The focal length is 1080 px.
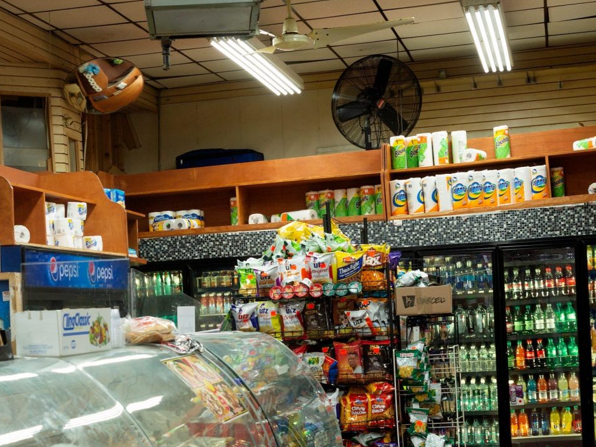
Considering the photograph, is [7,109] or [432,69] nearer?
[7,109]

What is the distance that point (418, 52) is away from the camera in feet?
41.6

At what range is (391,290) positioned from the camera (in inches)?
271

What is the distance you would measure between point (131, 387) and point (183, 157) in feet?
29.3

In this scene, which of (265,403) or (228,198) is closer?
(265,403)

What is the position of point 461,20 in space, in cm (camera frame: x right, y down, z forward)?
(159, -199, 1130)

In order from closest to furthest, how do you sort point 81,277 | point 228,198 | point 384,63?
point 81,277 < point 384,63 < point 228,198

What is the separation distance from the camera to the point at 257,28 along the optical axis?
546cm

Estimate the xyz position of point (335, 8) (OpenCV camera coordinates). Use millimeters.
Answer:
(328, -2005, 10565)

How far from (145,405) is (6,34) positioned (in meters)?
6.87

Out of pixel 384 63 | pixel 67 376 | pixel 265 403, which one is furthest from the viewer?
pixel 384 63

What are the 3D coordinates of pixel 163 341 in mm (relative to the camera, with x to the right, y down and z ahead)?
(-544, 476, 4303)

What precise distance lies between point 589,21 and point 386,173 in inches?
119

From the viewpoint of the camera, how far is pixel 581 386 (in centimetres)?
992

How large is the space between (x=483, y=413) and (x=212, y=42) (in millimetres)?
4341

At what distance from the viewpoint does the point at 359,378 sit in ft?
22.1

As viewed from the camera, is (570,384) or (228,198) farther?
(228,198)

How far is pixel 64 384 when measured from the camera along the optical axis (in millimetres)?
3093

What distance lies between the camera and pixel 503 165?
35.9 feet

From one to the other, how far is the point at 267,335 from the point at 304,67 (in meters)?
7.25

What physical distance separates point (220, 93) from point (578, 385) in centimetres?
563

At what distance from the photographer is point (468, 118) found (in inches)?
522

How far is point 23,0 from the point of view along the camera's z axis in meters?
9.21
